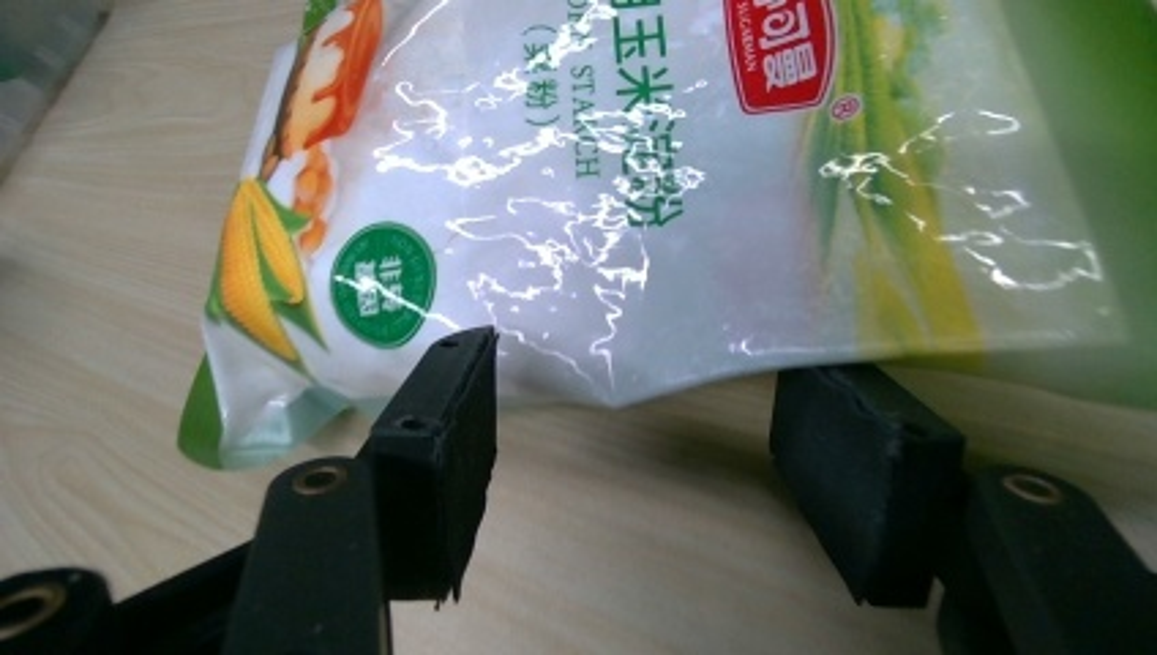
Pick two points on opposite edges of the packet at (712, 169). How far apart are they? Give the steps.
Physical size: about 15.9 cm
Endpoints: (223, 241), (1041, 122)
Size in the image = sqrt((1041 - 223)^2 + (241 - 122)^2) = 827 px
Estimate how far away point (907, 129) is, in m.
0.092
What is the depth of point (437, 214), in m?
0.118
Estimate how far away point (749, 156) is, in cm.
10.2
